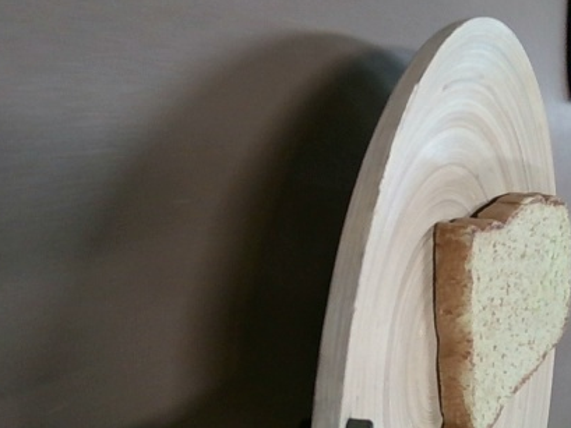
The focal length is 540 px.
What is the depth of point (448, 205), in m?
0.237
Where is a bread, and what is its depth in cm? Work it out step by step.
Position in the image: (508, 311)
Endpoints: (501, 196), (505, 403)
Size in the image = sqrt((505 - 501)^2 + (403 - 196)^2) = 207 px
Actual size: about 10.7 cm
Depth = focal length * actual size / size in the image = 540 * 10.7 / 207 = 27.9 cm
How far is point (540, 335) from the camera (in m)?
0.315
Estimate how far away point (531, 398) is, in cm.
34.1
